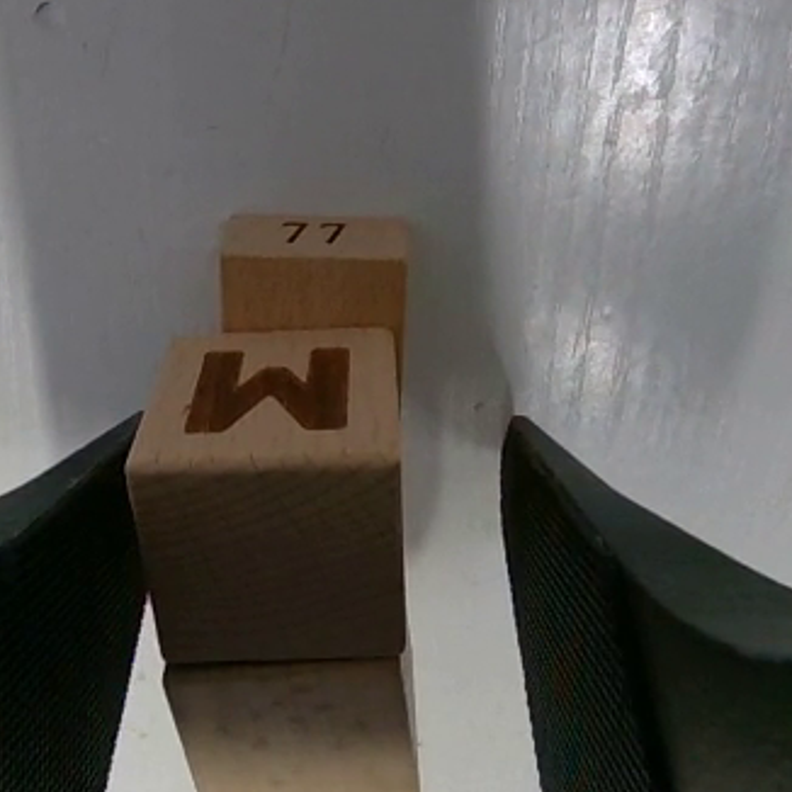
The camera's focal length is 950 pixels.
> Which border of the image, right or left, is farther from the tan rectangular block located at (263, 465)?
Right
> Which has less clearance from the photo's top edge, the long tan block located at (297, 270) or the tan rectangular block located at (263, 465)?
The long tan block
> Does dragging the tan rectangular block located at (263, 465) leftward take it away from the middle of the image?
Yes
